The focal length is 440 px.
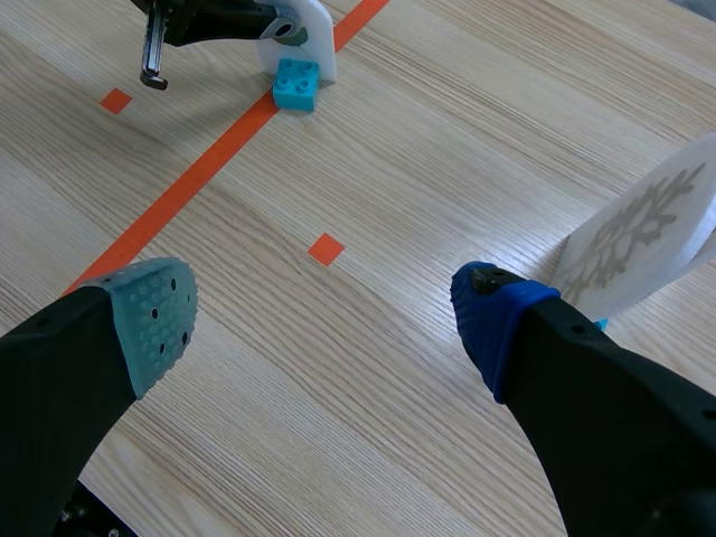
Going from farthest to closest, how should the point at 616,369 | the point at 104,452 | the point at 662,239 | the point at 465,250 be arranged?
the point at 465,250 → the point at 104,452 → the point at 662,239 → the point at 616,369

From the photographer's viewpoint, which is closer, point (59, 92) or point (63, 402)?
point (63, 402)

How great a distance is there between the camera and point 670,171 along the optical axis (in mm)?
217

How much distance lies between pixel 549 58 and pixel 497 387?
1.257ft

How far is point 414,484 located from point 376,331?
0.328 ft

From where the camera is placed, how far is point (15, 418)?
6.9 centimetres

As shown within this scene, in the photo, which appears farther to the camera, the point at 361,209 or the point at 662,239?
the point at 361,209

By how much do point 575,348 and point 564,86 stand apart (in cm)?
37.5

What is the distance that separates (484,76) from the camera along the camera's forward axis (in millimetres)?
383

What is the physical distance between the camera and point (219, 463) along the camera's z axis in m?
0.27

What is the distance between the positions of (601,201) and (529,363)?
301mm

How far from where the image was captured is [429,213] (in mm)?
337

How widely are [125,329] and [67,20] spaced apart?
1.373 feet

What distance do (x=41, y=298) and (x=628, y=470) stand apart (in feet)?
1.15

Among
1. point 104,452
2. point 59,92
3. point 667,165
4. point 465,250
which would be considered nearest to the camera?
point 667,165

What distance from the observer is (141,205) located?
0.33 metres

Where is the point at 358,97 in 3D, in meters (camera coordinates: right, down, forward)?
(-0.006, -0.142, 0.369)

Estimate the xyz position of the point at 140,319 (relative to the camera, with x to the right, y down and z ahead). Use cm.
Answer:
(-5.3, 1.3, 10.3)

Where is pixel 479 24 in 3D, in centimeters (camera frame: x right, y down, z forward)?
(10.6, -22.6, 40.4)

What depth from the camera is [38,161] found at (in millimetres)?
332

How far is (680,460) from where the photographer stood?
6.0cm

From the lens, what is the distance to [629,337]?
31.2 cm

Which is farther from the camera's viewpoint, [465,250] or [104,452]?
[465,250]
